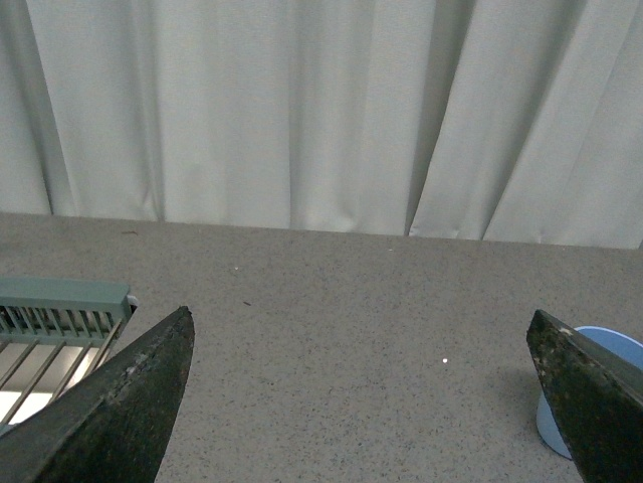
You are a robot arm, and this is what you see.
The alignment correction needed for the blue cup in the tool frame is 25.3 cm right and 18.2 cm down.
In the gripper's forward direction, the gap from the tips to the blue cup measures 18.3 cm.
